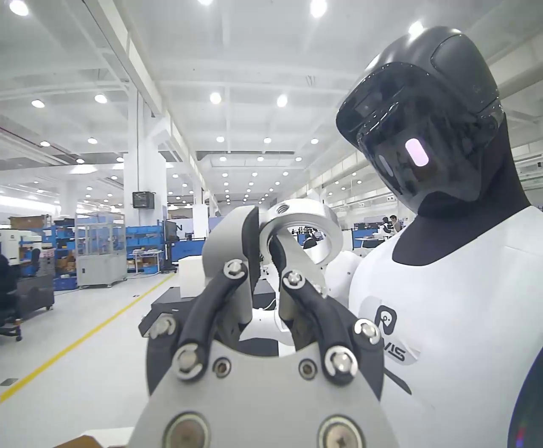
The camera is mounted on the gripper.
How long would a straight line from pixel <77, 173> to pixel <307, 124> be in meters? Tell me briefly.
Close to 8.03m.
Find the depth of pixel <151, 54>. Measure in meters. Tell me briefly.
Approximately 4.27m.
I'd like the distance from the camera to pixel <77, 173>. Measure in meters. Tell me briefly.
Estimated at 6.61m.
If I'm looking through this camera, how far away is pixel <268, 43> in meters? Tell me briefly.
Around 4.20m.
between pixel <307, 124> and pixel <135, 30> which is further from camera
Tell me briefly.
I think pixel <307, 124>.
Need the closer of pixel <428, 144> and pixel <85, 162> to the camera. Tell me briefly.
Pixel <428, 144> is closer.
